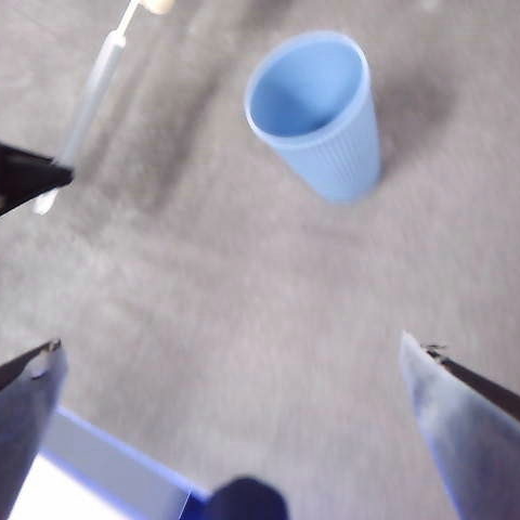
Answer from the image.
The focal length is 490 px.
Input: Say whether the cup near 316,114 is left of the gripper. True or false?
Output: false
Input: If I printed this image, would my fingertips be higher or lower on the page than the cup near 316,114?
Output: lower
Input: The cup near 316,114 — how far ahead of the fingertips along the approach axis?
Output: approx. 0.283 meters
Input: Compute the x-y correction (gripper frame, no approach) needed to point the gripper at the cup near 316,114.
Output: 0.062 meters to the right; 0.039 meters up
